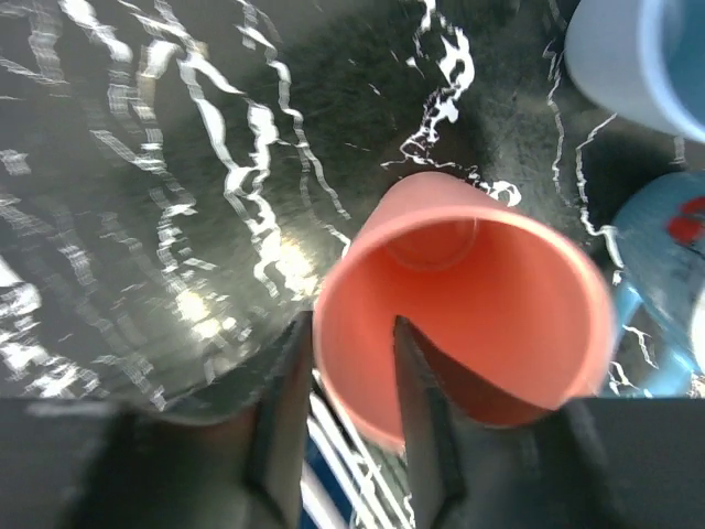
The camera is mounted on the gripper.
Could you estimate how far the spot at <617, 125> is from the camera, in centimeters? 21.7 centimeters.
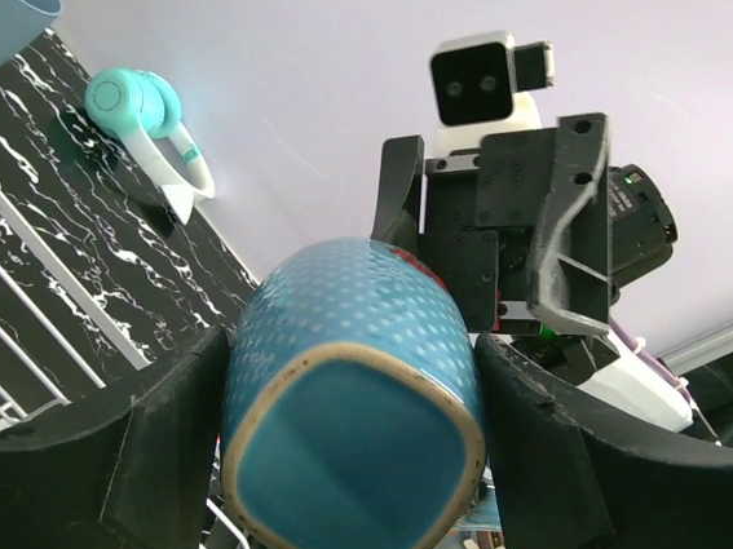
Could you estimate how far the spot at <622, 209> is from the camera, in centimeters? 29.1 centimeters.
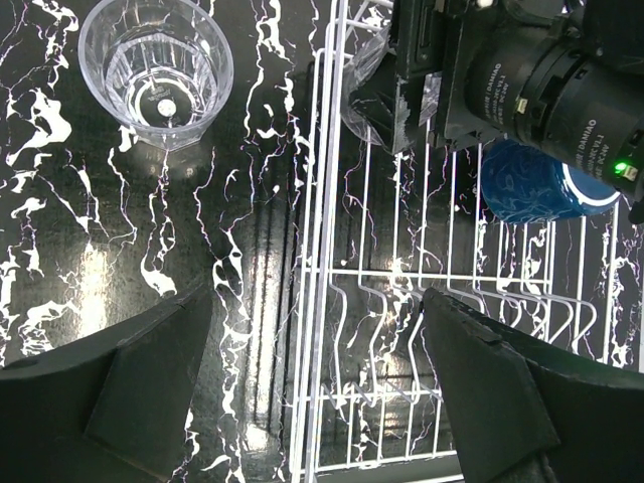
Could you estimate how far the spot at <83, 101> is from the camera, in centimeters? 29.0 centimeters.
